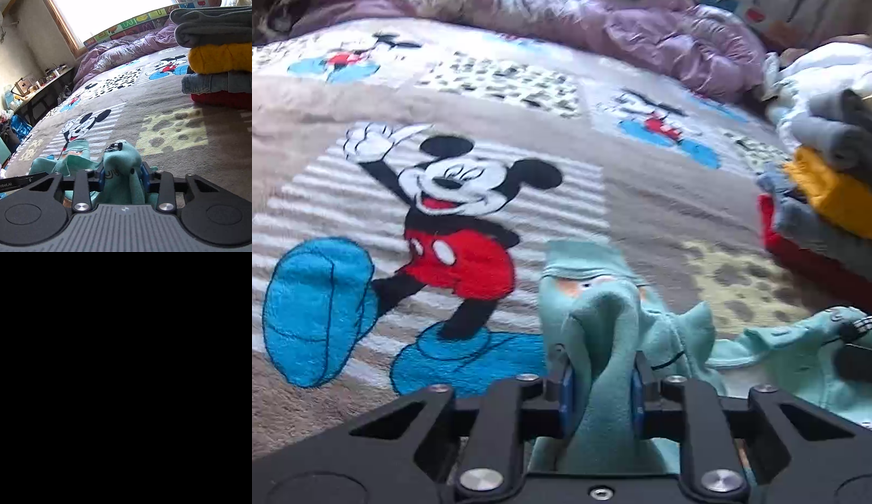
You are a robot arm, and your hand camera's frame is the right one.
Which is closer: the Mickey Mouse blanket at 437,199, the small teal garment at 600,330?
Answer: small teal garment
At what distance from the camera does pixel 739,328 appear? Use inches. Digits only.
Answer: 12.2
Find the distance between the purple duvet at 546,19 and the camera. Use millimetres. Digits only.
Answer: 1104
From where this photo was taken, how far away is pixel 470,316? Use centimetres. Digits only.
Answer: 24.6
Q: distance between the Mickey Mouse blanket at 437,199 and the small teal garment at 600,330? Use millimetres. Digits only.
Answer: 235
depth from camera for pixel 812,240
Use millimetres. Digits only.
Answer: 382
